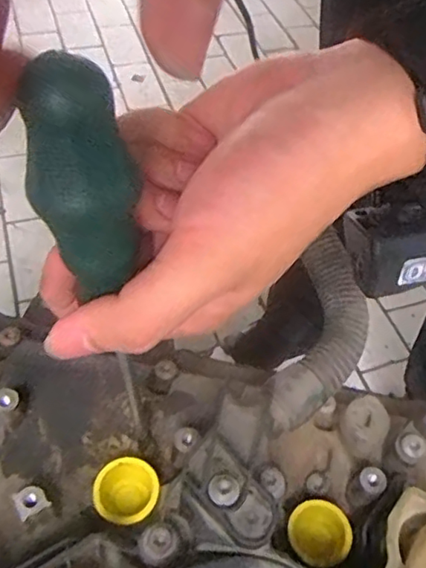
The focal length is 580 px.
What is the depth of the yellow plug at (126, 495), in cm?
26.6
